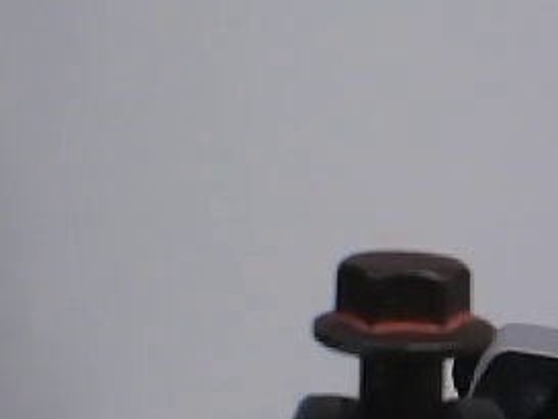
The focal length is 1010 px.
How far back from the lens is the point at (520, 180)?
(a) 1451mm
(b) 739mm
-> (b) 739mm
how far is it the point at (78, 11) to the point at (193, 350)
(a) 313mm
(b) 164mm
-> (a) 313mm
Is the point at (78, 11) farther from the camera than the point at (446, 92)?
(a) No
(b) Yes
-> (b) Yes
